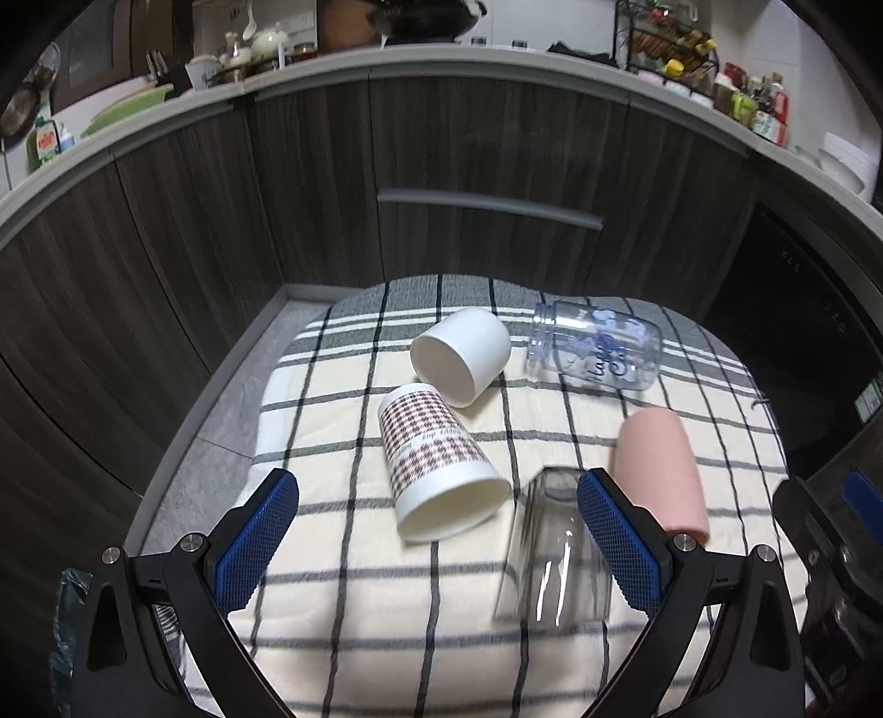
Input: longest dimension the houndstooth paper cup at [446, 484]
Measure in centimetres. Reply in plain English.
Output: 10.4 cm end to end.
Input: From this photo, how wide is the houndstooth paper cup at [446, 484], in centimetres? Reply in plain English.
Output: Looks like 5.8 cm.
Input: What is the distance between the camera and the houndstooth paper cup at [446, 484], in centimetres? Reply in plain English.
Output: Its depth is about 17.3 cm.
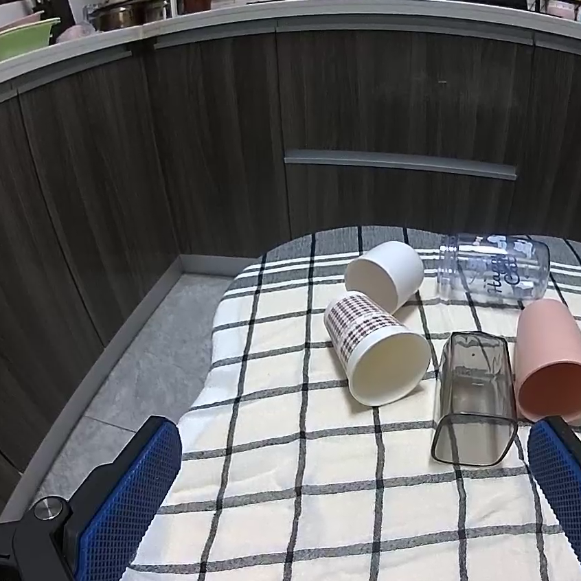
Input: longest dimension the white cup at [384, 359]
Measure in centimetres. Reply in plain English.
Output: 10.1 cm end to end.
Input: From this photo, how wide is the white cup at [384, 359], in centimetres? Reply in plain English.
Output: Looks like 6.3 cm.
Input: What is the distance between the camera and the pink cup at [540, 337], in centimetres? Reply in plain English.
Output: Its depth is about 33.6 cm.
